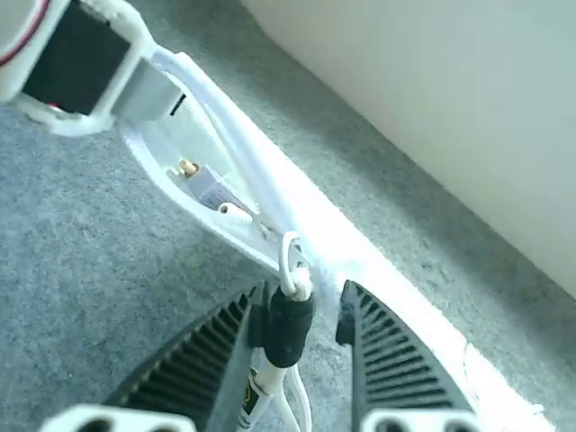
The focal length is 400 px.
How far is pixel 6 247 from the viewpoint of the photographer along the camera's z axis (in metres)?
0.287

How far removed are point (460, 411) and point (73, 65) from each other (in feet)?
0.430

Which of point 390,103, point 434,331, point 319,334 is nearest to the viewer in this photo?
point 319,334

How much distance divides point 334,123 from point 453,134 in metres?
0.151

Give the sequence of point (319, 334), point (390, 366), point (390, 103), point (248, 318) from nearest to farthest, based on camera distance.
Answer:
point (390, 366)
point (248, 318)
point (319, 334)
point (390, 103)

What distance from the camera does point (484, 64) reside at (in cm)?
44.3

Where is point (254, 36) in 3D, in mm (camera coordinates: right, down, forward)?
(-70, -288, 650)

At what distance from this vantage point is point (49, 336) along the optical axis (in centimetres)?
25.7

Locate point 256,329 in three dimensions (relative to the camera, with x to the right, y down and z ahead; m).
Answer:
(-0.012, 0.033, 0.118)

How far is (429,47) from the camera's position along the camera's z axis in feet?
1.577

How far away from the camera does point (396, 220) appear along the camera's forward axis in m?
0.447

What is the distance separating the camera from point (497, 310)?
400 mm

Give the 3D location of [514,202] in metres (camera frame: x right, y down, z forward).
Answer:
(0.248, -0.017, 0.468)

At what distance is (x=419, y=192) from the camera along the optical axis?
19.63 inches

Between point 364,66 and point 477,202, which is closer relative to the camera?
point 477,202

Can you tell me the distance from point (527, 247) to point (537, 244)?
1.1cm

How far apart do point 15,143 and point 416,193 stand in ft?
1.362

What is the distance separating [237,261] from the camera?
0.341 meters

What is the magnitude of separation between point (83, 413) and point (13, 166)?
342mm

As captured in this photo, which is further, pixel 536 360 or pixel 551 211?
pixel 551 211

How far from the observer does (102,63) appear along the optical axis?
4.82 inches

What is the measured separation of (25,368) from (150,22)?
1.622 ft

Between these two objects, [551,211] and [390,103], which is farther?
[390,103]
